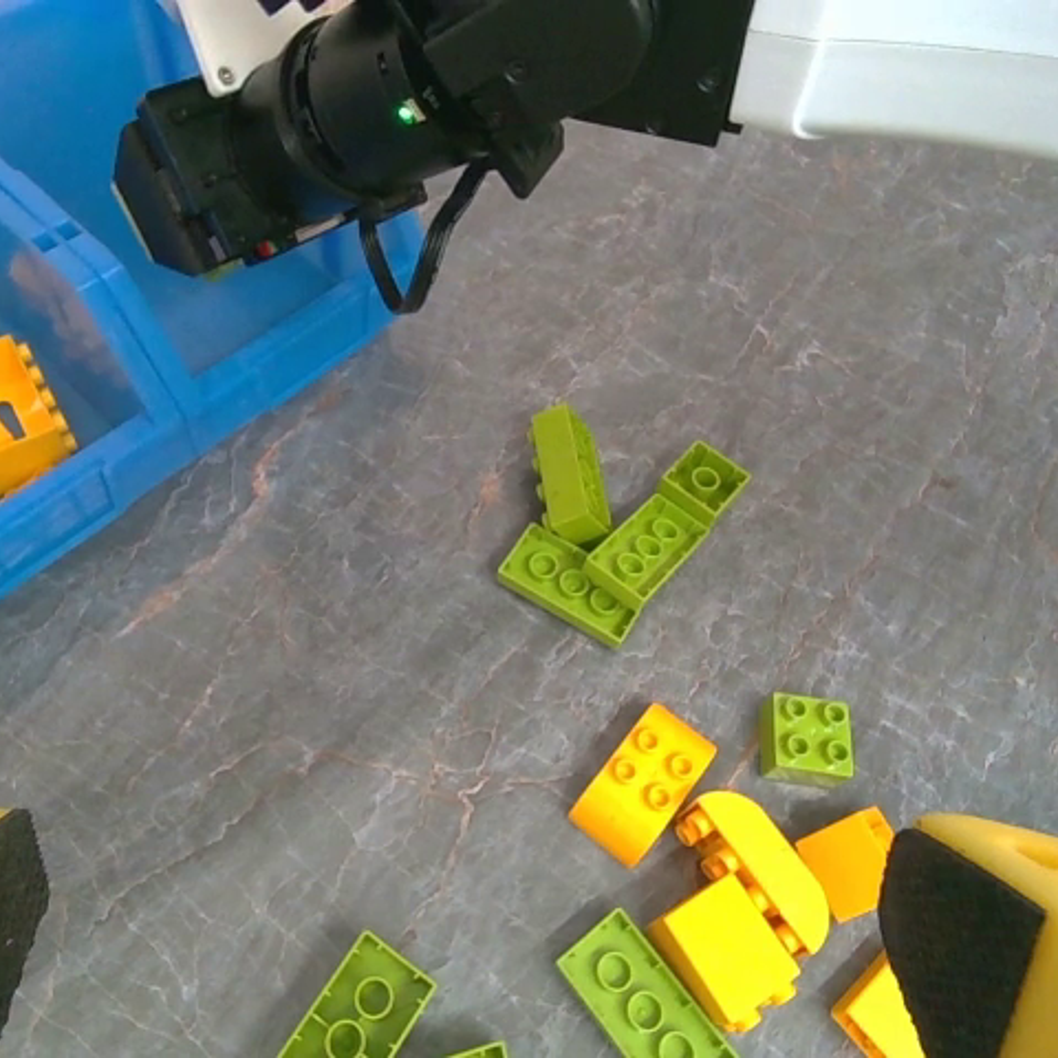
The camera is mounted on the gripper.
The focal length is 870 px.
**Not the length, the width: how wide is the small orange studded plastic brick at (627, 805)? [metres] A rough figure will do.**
I'd put it at 0.03 m.

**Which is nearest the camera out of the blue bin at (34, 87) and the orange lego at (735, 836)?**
The orange lego is in front.

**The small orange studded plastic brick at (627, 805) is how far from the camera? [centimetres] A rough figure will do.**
Around 34 cm.

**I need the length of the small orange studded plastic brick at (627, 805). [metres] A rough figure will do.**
Best guess, 0.06 m.

